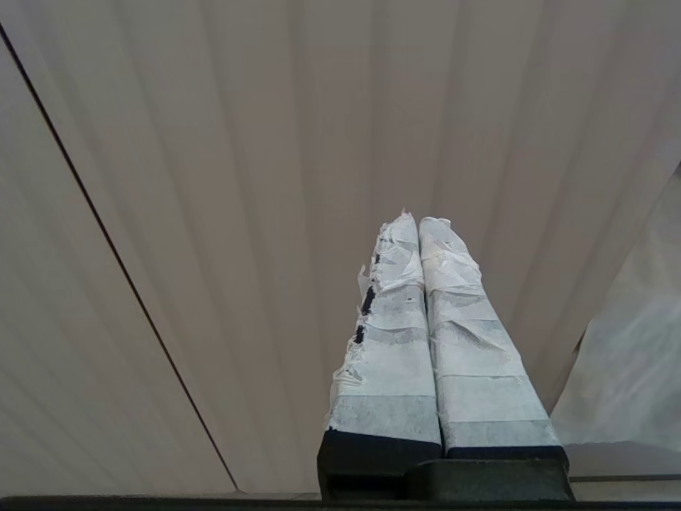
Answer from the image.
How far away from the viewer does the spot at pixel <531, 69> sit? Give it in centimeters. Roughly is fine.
Around 26 cm.
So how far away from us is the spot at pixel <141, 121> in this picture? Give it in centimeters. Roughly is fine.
Around 30 cm.
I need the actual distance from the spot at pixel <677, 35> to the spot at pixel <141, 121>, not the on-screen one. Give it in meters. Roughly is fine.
Around 0.32 m.
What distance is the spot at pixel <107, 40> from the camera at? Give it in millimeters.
Around 265 mm.
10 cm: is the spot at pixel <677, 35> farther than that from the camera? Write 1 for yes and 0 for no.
1
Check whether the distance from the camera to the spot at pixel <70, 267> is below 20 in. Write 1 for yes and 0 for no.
1
